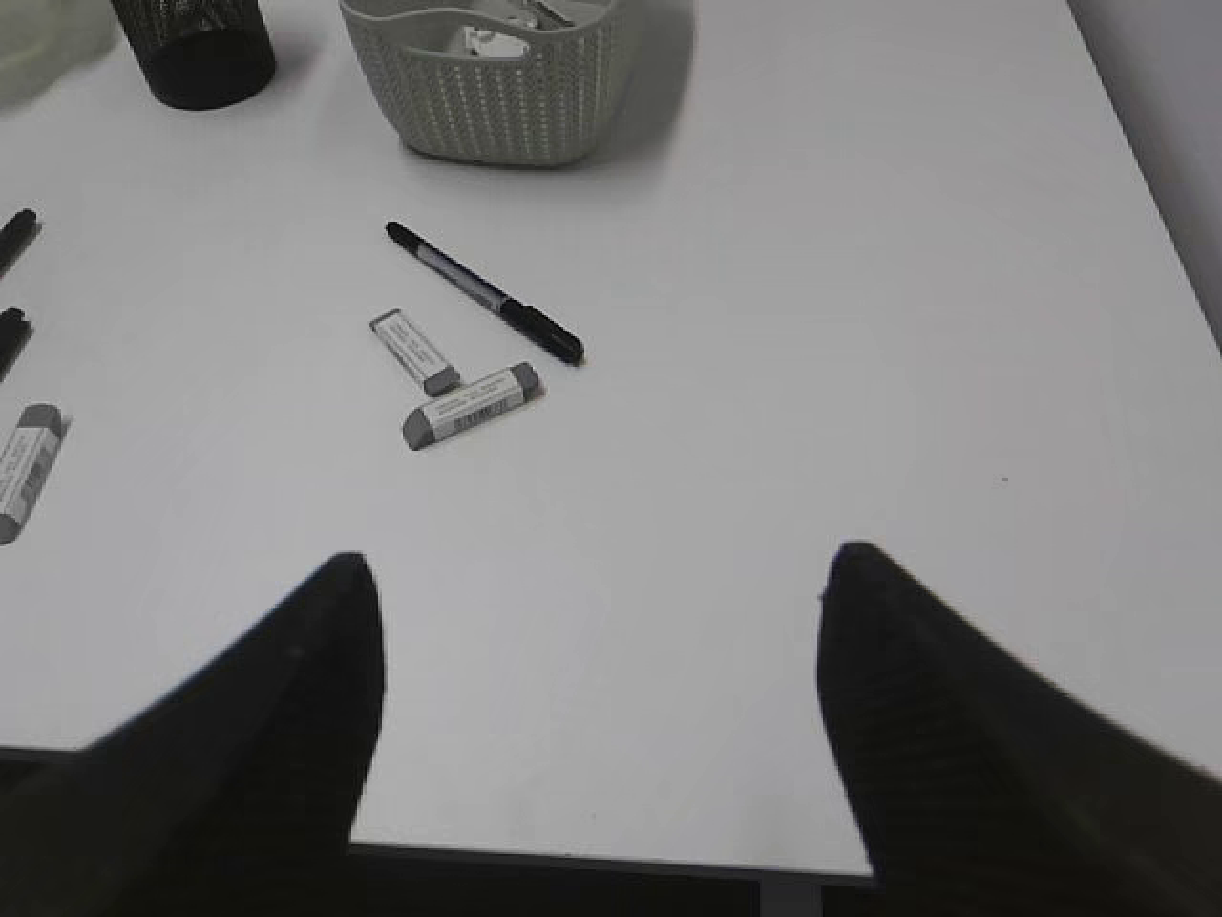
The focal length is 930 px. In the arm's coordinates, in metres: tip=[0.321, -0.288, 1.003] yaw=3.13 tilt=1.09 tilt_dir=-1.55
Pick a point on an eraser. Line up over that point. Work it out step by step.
Eraser: pixel (478, 402)
Spot straight below the gripper: below the picture
Offset right in the picture ≈ -0.063 m
Offset up in the picture ≈ 0.211 m
Picture right, in the arm's axes = (cos(yaw), sin(yaw)) = (cos(3.13), sin(3.13)) = (-1.000, 0.012)
Picture up, in the arm's axes = (-sin(yaw), cos(yaw)) = (-0.012, -1.000)
Move = offset right × picture right + offset up × picture up = -0.063 × (-1.000, 0.012) + 0.211 × (-0.012, -1.000) = (0.060, -0.212) m
Target = tip + move = (0.321, -0.288) + (0.060, -0.212) = (0.381, -0.500) m
Length of the move = √(0.060² + (-0.212)²) = 0.220 m
Already lined up (within 0.02 m)? 0.220 ≥ 0.02, so no
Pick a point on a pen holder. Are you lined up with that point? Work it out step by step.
Pen holder: pixel (478, 85)
Spot straight below the gripper: below the picture
Offset right in the picture ≈ -0.065 m
Offset up in the picture ≈ 0.377 m
Picture right, in the arm's axes = (cos(yaw), sin(yaw)) = (cos(3.13), sin(3.13)) = (-1.000, 0.012)
Picture up, in the arm's axes = (-sin(yaw), cos(yaw)) = (-0.012, -1.000)
Move = offset right × picture right + offset up × picture up = -0.065 × (-1.000, 0.012) + 0.377 × (-0.012, -1.000) = (0.060, -0.378) m
Target = tip + move = (0.321, -0.288) + (0.060, -0.378) = (0.381, -0.666) m
Length of the move = √(0.060² + (-0.378)²) = 0.383 m
Lined up (within 0.02 m)? 0.383 ≥ 0.02, so no
